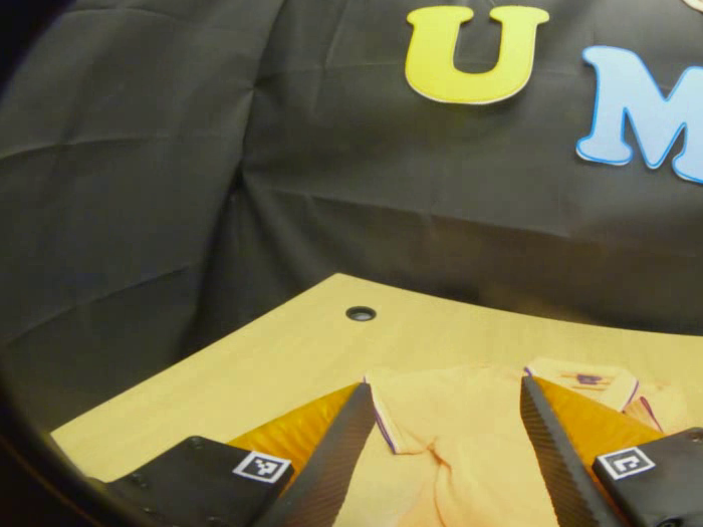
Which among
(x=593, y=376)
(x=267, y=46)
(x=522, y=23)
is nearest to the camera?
(x=593, y=376)

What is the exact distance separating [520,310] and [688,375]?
0.410 m

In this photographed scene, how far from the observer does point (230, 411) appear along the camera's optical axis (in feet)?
1.156

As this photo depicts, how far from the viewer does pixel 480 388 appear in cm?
38.7

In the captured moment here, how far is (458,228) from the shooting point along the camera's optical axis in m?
0.674

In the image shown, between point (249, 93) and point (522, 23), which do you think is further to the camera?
point (249, 93)

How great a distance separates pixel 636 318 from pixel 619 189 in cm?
33.4

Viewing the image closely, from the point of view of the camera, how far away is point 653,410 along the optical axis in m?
0.242

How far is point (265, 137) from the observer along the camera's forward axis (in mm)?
932

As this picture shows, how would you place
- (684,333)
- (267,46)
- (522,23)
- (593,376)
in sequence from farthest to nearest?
(267,46), (522,23), (684,333), (593,376)

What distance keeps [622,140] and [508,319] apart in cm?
50.5

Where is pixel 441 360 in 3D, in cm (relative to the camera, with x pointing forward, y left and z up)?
(46.7, -13.1, -17.5)

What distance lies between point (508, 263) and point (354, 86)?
645 millimetres

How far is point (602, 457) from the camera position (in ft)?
0.174

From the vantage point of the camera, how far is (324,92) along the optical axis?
787mm

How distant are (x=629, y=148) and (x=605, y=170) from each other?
88 millimetres

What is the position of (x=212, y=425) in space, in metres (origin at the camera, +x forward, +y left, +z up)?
(0.322, 0.188, -0.219)

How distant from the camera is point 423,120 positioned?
663 millimetres

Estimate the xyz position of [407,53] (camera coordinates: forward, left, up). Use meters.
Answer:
(0.640, -0.096, 0.594)

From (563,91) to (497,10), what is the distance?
0.332m

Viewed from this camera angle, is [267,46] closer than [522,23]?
No

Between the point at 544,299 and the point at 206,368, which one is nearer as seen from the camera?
the point at 206,368

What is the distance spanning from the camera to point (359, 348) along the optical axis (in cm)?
50.6
